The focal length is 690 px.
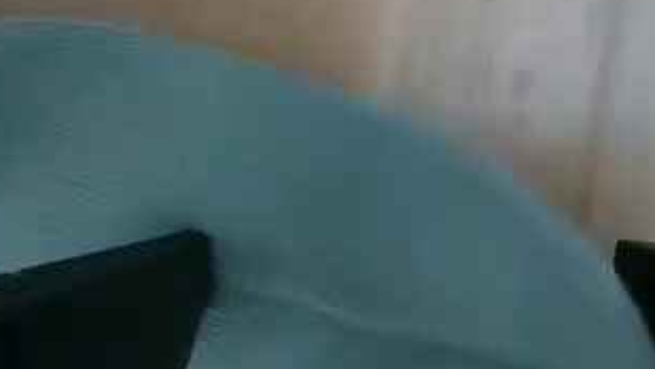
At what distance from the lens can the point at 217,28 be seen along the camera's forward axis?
0.327 feet

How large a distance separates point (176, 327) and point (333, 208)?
0.028 m

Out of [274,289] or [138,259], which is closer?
[138,259]

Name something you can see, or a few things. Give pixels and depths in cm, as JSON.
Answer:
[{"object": "grey-green cloth", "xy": [299, 255], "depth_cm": 10.5}]

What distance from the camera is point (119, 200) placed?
0.344 ft

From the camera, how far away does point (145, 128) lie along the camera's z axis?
0.103 m

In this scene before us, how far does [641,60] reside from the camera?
0.099m

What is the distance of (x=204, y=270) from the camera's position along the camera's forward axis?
0.104 meters

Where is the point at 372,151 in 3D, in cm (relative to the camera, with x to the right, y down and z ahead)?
(0.7, -0.5, 10.1)

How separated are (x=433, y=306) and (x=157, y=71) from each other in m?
0.054

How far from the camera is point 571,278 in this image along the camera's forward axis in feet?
0.332

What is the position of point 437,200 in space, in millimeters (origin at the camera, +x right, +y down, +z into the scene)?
(16, 2, 102)

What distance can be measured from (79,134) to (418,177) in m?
0.051

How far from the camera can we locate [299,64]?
0.330 feet

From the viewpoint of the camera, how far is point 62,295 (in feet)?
0.237
